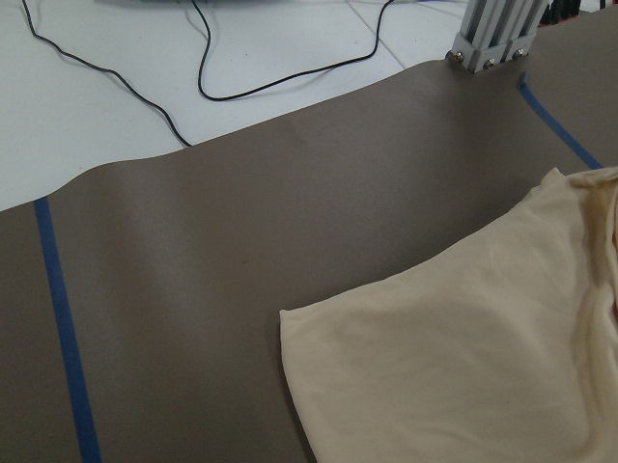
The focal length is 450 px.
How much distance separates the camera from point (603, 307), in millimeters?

284 millimeters or so.

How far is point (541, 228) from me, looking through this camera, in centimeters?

About 30.0 centimeters from the camera.

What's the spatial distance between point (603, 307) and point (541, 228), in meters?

Approximately 0.062 meters.

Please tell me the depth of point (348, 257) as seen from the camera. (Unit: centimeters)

Depth: 31.1 centimeters.

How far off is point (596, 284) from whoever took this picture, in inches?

I'd say 11.5 inches.

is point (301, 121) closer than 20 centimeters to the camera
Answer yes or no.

no

